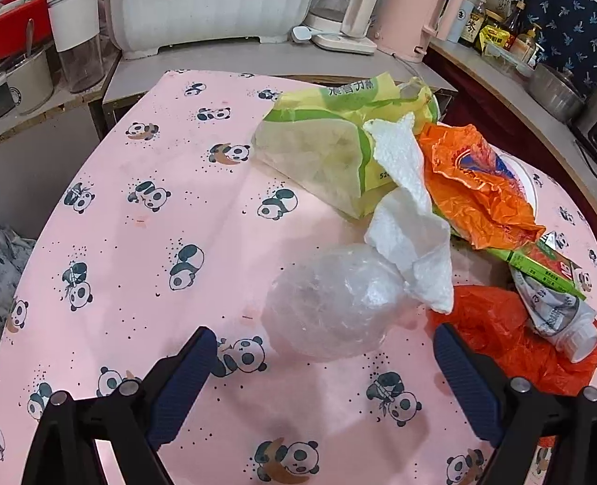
Tell me the distance from the viewpoint to the surface at column 353, row 435.
a) 13.4cm b) 4.2cm c) 2.3cm d) 7.5cm
=> a
Tell me the distance from the viewpoint to the surface at column 118, row 173.
a) 21.1cm b) 11.5cm
=> a
Tell me the distance from the viewpoint to the surface at column 310, row 163.
a) 19.5cm b) 32.0cm
=> a
Tell me the distance from the viewpoint to the surface at column 432, row 286.
a) 13.3cm b) 6.3cm
=> a
Tell me the distance from the viewpoint to the surface at column 171, row 267.
a) 29.3cm b) 48.9cm c) 17.6cm d) 81.5cm
=> c
Tell me the distance from the viewpoint to the surface at column 269, row 242.
a) 31.0cm b) 19.5cm c) 49.3cm d) 78.4cm
=> b
What's the distance from my viewpoint to the surface at column 319, row 129?
a) 8.0cm b) 16.9cm
=> b
How far is the surface at column 310, row 163 located from the surface at column 432, row 286?
a) 5.7cm b) 23.5cm c) 2.8cm d) 11.6cm
=> d
